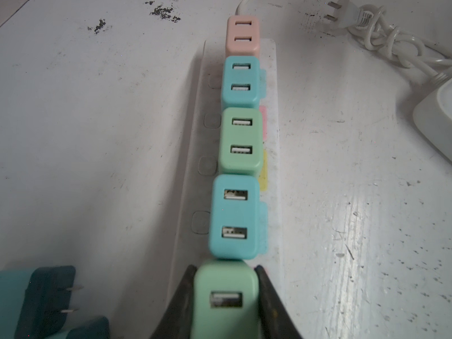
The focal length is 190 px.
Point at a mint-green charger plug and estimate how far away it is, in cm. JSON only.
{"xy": [226, 299], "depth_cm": 7.4}
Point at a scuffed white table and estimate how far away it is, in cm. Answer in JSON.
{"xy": [71, 116], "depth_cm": 21.6}
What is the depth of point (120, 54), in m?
0.25
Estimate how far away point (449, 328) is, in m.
0.14
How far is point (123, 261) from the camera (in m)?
0.16
